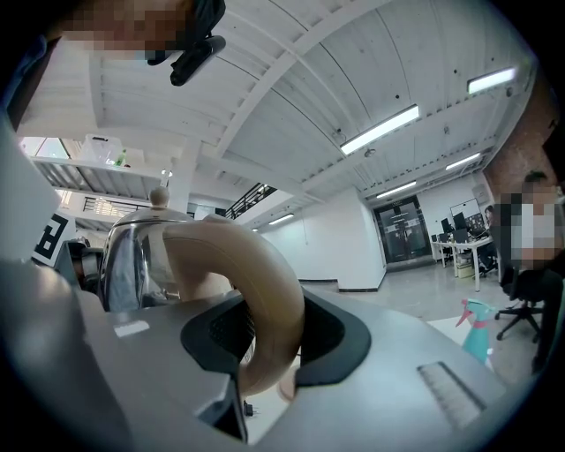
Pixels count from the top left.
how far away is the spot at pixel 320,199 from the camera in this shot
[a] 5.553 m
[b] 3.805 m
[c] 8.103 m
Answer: b
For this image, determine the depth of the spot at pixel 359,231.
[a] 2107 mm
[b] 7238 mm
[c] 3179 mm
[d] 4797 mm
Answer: c
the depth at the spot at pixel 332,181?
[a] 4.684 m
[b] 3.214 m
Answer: b
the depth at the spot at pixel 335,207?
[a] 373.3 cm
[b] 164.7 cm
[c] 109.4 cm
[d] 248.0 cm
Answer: a
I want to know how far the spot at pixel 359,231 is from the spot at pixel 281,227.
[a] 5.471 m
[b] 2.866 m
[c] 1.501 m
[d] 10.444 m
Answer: b
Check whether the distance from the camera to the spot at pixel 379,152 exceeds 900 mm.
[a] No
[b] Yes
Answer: b
